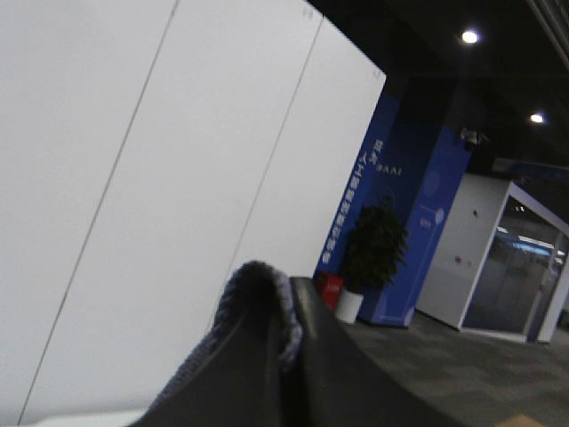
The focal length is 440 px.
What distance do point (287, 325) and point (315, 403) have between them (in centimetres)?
2.9

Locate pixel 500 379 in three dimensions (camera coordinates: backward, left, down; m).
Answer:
(-4.920, -2.423, 2.061)

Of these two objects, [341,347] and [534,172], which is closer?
[341,347]

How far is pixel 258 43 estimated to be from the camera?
42.52 inches

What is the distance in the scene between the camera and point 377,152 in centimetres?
590.1

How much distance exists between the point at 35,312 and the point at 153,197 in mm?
326

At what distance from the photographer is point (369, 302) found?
558.5 cm

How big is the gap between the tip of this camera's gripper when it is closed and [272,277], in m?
0.013

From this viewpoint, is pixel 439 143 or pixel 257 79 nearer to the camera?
pixel 257 79

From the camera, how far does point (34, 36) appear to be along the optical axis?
0.776 m

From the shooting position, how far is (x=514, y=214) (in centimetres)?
668.3

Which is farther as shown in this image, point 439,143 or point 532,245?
point 532,245

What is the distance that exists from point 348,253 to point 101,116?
4.896m

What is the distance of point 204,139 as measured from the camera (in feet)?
3.420

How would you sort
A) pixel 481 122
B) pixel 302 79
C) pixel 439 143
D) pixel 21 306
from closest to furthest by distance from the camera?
pixel 21 306 → pixel 302 79 → pixel 439 143 → pixel 481 122

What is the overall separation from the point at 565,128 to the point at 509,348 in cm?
328.7

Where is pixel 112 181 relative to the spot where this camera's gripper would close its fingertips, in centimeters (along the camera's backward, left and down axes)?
(-80.5, 35.8, -5.9)

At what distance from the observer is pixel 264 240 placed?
1255 mm

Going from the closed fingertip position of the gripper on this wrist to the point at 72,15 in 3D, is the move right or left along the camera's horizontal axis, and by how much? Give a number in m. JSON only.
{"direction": "left", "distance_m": 0.384}

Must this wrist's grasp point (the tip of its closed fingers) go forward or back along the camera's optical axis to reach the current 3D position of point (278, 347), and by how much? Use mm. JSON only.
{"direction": "back", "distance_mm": 35}

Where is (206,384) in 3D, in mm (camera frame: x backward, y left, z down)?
(-70, 12, 30)

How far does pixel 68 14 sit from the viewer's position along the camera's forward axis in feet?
2.637

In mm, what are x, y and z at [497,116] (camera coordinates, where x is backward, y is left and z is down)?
(-6529, -3166, -1149)

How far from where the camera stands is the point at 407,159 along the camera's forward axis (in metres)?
5.776

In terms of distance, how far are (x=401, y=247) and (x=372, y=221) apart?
0.546m

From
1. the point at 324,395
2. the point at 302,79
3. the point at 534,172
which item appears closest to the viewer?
the point at 324,395

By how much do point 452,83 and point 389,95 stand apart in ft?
2.632
